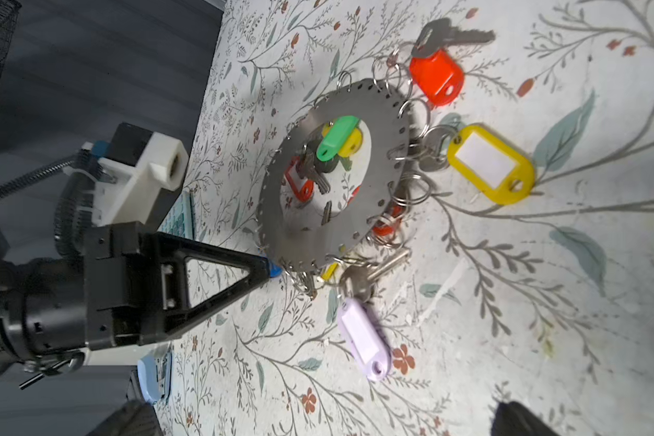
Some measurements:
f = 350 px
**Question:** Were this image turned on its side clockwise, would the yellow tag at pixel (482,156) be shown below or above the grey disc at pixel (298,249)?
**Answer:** below

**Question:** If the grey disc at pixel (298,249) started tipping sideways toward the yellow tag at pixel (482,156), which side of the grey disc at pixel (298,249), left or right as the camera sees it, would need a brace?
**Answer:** right

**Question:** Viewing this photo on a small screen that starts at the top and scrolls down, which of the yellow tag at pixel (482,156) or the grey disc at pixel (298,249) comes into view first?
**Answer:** the yellow tag

